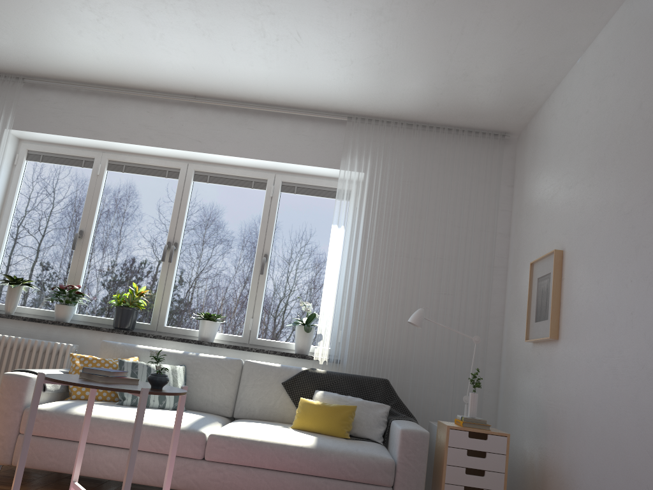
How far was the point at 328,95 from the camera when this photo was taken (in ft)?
14.3

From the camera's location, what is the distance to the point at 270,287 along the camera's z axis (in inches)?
184

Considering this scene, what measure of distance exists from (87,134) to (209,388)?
240 centimetres

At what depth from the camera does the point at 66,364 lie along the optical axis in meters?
4.12

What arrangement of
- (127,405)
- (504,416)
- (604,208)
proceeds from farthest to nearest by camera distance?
(504,416) → (127,405) → (604,208)

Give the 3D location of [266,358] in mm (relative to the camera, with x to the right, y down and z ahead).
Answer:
(-456, 790, 4323)

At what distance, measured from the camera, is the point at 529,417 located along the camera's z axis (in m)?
3.52

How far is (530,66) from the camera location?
3.61m

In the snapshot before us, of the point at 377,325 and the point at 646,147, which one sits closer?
the point at 646,147

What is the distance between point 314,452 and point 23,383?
5.53ft

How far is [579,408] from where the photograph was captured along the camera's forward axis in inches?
112

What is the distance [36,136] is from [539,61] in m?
4.02

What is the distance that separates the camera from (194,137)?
4683mm

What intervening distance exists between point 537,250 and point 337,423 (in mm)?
1748

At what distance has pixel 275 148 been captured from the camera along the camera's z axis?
4654 millimetres

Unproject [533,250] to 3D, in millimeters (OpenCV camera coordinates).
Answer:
(1414, -31, 3862)

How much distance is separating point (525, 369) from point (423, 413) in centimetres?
85

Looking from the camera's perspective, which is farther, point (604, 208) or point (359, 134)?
point (359, 134)

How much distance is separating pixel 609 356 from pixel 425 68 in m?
2.19

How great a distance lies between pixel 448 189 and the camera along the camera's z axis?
4.47m

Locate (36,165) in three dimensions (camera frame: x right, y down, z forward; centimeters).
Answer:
(-253, -78, 493)

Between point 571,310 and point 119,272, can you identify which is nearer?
point 571,310

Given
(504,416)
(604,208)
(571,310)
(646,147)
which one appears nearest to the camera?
(646,147)
